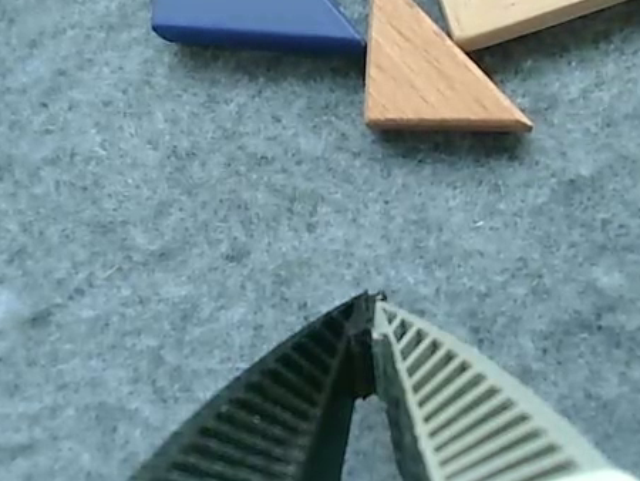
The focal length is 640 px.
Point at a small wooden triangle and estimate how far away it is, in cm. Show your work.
Pixel: (425, 84)
Opposite edges: (370, 127), (455, 44)
Span in pixels = √((455 - 370)² + (127 - 44)²) = 119 px
Physical span ≈ 2.4 cm
Distance from the camera = focal length · physical span / span in pixels = 640 · 2.4 / 119 = 12.9 cm
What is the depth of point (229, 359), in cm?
14.0
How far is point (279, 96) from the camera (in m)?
0.143
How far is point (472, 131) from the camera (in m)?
0.137
